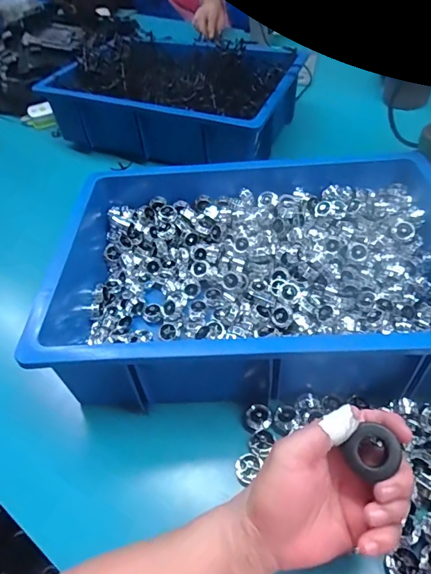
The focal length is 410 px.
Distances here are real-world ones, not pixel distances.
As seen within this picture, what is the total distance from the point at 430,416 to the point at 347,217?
271 mm

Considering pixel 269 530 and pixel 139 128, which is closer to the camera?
pixel 269 530

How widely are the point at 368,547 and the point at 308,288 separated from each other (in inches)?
11.44

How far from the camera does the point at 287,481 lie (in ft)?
0.909

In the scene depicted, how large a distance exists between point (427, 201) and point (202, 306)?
315mm

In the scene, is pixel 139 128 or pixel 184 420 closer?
pixel 184 420

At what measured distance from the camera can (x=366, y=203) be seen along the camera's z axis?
54.7 centimetres

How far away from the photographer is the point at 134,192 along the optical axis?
0.620m

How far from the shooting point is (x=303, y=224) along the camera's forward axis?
53.9 cm

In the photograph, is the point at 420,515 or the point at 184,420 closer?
the point at 420,515

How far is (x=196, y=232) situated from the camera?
0.566m

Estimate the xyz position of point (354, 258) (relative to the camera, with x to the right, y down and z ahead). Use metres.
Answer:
(0.173, -0.036, 0.512)

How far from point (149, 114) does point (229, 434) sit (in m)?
0.548

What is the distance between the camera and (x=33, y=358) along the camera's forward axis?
35.7cm

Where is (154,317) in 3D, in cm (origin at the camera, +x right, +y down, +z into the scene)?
(-7.3, 3.7, 49.5)

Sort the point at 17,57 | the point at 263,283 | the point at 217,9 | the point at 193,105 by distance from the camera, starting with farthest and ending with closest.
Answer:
the point at 217,9
the point at 17,57
the point at 193,105
the point at 263,283

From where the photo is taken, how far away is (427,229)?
517mm

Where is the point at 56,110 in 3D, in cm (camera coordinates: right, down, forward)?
(-32.5, -36.2, 84.5)

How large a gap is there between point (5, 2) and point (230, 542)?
2065 millimetres

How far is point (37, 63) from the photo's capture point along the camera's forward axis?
3.374 feet

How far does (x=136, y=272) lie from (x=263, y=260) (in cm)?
16.7

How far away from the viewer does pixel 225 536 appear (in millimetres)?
282

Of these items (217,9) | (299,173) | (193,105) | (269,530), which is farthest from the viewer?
(217,9)
